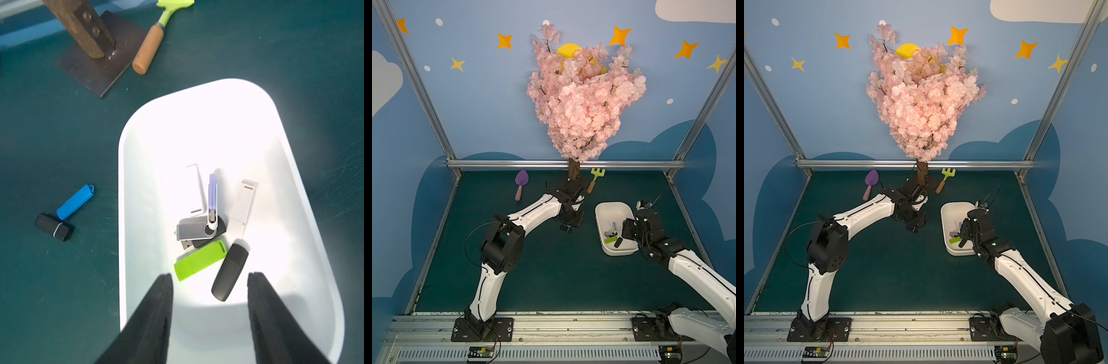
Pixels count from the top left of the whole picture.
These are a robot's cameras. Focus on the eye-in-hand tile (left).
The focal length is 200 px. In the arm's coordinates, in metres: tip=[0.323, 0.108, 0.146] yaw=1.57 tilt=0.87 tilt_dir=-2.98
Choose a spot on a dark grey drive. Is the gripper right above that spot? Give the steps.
Dark grey drive: pixel (228, 272)
Spot straight below the gripper: (228, 277)
Offset right in the picture: about 0.001 m
Offset up in the picture: about 0.005 m
Picture right, in the arm's axes = (cos(yaw), sin(yaw)) = (cos(1.57), sin(1.57)) = (0.001, 1.000)
Picture up, in the arm's axes = (-sin(yaw), cos(yaw)) = (-1.000, 0.001)
Move = offset right * picture right + offset up * picture up = 0.001 * (0.001, 1.000) + 0.005 * (-1.000, 0.001) = (-0.005, 0.001) m
Target = tip + move = (0.323, 0.108) + (-0.005, 0.001) = (0.318, 0.109) m
Distance to move = sqrt((-0.005)^2 + 0.001^2) = 0.005 m
Lined up (within 0.02 m)? 0.005 < 0.02, so yes
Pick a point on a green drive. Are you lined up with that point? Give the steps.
Green drive: pixel (199, 260)
Spot straight below the gripper: (228, 277)
Offset right in the picture: about -0.030 m
Offset up in the picture: about 0.016 m
Picture right, in the arm's axes = (cos(yaw), sin(yaw)) = (cos(1.57), sin(1.57)) = (0.001, 1.000)
Picture up, in the arm's axes = (-sin(yaw), cos(yaw)) = (-1.000, 0.001)
Move = offset right * picture right + offset up * picture up = -0.030 * (0.001, 1.000) + 0.016 * (-1.000, 0.001) = (-0.016, -0.030) m
Target = tip + move = (0.323, 0.108) + (-0.016, -0.030) = (0.307, 0.078) m
Distance to move = sqrt((-0.016)^2 + (-0.030)^2) = 0.034 m
Lined up (within 0.02 m)? 0.034 >= 0.02, so no
